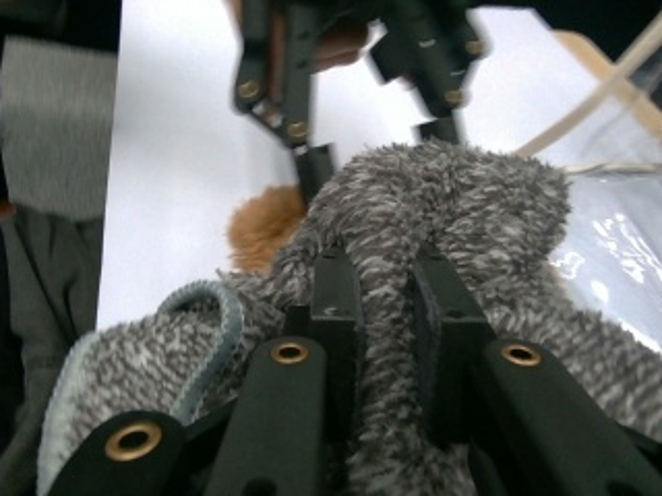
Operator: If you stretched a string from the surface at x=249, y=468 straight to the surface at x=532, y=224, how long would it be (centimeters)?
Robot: They're about 8.5 centimeters apart.
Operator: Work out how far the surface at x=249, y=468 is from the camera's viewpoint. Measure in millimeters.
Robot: Around 48 millimeters.
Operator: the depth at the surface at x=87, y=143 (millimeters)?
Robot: Roughly 1234 millimeters from the viewpoint.
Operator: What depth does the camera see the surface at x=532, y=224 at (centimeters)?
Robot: 10.5 centimeters or so.
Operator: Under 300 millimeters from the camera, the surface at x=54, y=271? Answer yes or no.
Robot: No
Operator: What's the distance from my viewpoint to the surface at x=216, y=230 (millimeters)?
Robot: Roughly 285 millimeters from the viewpoint.
